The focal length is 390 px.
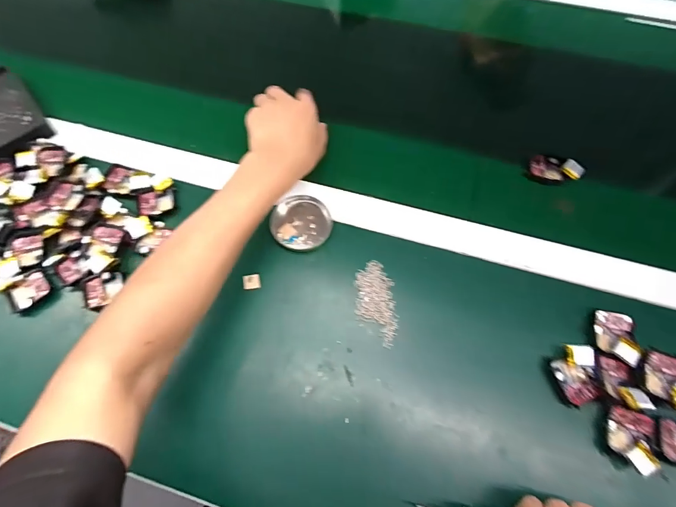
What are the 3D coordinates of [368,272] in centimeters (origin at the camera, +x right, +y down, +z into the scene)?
(3.1, 2.0, 41.9)

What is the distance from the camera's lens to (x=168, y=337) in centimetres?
28.6

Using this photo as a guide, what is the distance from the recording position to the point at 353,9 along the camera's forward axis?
0.81m

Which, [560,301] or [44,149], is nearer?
[560,301]

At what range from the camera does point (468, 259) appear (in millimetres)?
436

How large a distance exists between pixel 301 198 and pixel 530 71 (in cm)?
98.7

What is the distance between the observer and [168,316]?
11.17 inches

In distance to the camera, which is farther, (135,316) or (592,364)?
(592,364)

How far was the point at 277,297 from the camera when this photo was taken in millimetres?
436

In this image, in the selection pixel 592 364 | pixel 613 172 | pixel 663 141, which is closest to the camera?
pixel 592 364

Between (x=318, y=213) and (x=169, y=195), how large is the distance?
0.570ft

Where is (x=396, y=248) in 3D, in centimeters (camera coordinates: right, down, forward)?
(6.3, -0.6, 43.9)

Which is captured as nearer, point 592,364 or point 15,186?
point 592,364

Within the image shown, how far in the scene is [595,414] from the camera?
0.37 metres

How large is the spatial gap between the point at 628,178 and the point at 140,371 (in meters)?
1.20

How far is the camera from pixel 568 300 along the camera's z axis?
40.8 cm

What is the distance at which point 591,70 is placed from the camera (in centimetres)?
107.0

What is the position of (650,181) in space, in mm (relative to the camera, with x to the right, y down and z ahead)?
(729, -170, 950)

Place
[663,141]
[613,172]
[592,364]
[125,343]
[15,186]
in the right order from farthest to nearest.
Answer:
[613,172], [663,141], [15,186], [592,364], [125,343]

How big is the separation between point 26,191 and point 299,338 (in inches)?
13.87

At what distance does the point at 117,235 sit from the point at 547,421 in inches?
18.97

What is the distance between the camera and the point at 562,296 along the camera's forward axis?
0.41 meters

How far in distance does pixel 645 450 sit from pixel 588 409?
0.05m
